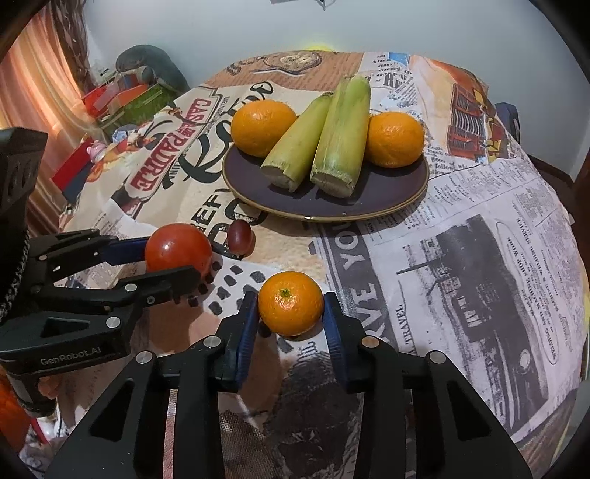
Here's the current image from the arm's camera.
For my depth test, please say which of the point at (190,203) and the point at (306,337) is the farther object.
A) the point at (306,337) B) the point at (190,203)
B)
What's the camera depth reading for the point at (315,425)?
A) 2.7 centimeters B) 5.0 centimeters C) 1.4 centimeters D) 9.3 centimeters
D)
I need to know which is nearer the camera, the point at (119,209) or the point at (271,426).
A) the point at (271,426) B) the point at (119,209)
A)
What depth would a depth sensor at the camera report for the point at (245,176)?
A) 28.8 centimeters B) 63.8 centimeters C) 19.4 centimeters D) 42.9 centimeters
C)
Compute the depth of the point at (482,226) in camera coordinates.
A) 65.0 centimeters B) 22.8 centimeters C) 13.5 centimeters D) 38.5 centimeters
C)
